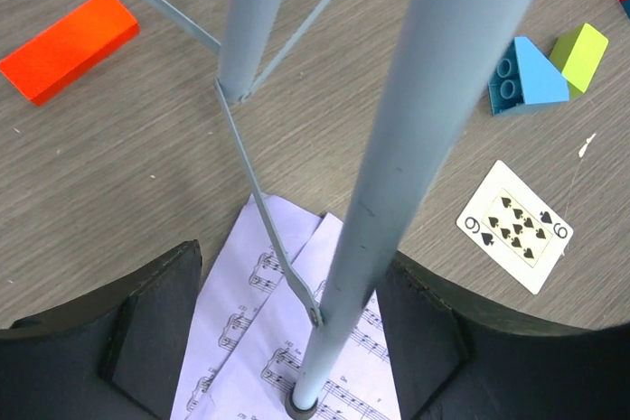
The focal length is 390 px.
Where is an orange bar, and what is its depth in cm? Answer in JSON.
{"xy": [91, 32], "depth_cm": 22.2}
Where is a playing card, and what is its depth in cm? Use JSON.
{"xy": [520, 232], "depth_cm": 29.5}
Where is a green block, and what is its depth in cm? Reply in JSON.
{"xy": [581, 44], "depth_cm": 28.8}
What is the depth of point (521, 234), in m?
0.295
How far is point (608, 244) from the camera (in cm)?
31.4
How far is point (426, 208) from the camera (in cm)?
27.8
